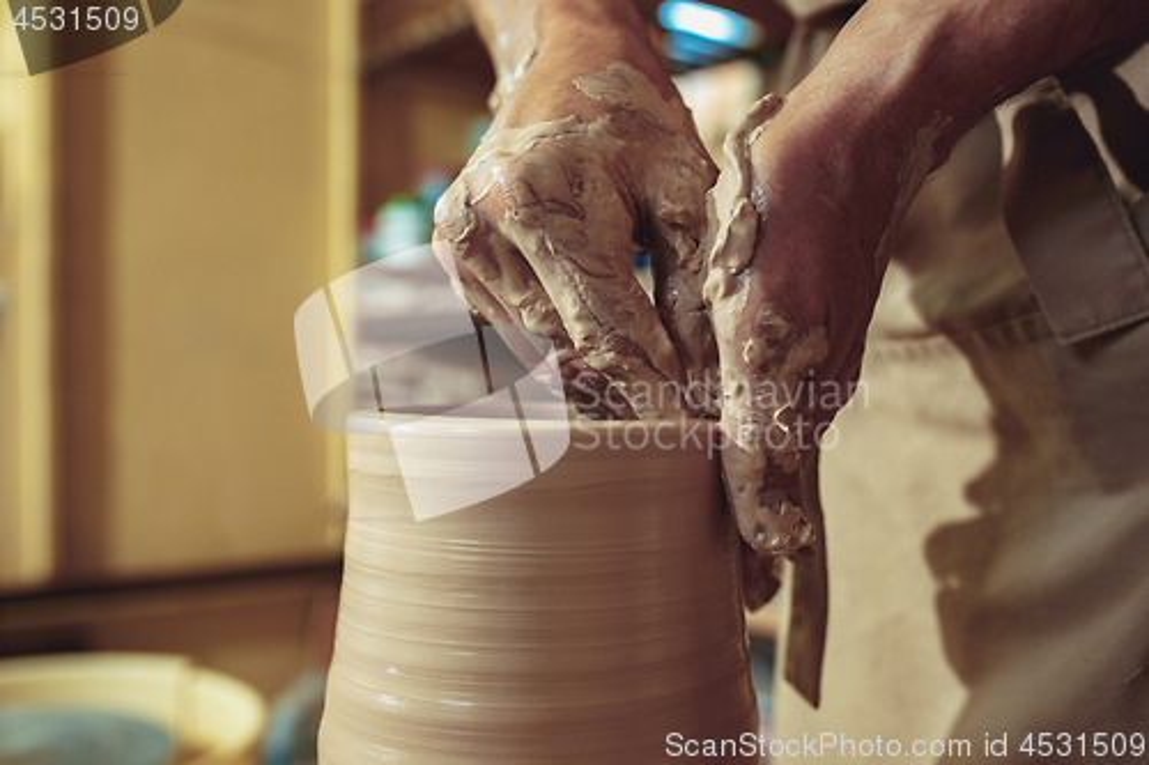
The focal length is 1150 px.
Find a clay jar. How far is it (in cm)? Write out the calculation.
Pixel: (541, 603)
Edge pixels: (338, 635), (738, 575)
Span in pixels = sqrt((738 - 338)^2 + (635 - 575)^2) = 404 px
Physical span: about 15.0 cm
Distance = focal length * physical span / span in pixels = 1150 * 15.0 / 404 = 42.7 cm
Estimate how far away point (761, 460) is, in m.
0.44
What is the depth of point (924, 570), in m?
0.62
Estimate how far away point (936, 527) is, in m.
0.61
